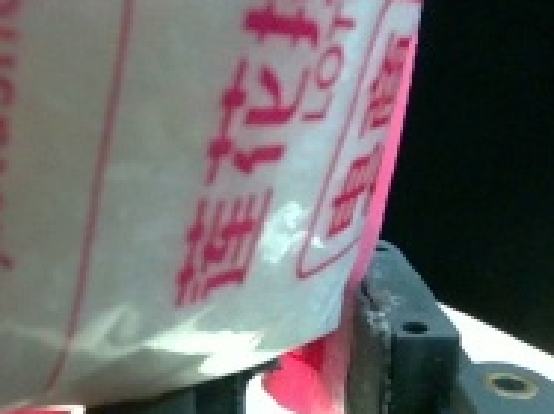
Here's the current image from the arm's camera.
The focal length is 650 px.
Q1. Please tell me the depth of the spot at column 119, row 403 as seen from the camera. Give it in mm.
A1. Approximately 67 millimeters

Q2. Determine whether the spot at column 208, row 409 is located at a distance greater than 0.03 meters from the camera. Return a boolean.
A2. True

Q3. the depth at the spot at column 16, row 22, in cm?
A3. Approximately 4.4 centimeters

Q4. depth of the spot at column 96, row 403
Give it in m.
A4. Approximately 0.066 meters

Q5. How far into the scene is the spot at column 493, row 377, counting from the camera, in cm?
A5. Approximately 7.3 centimeters

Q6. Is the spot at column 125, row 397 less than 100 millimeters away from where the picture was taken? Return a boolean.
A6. True

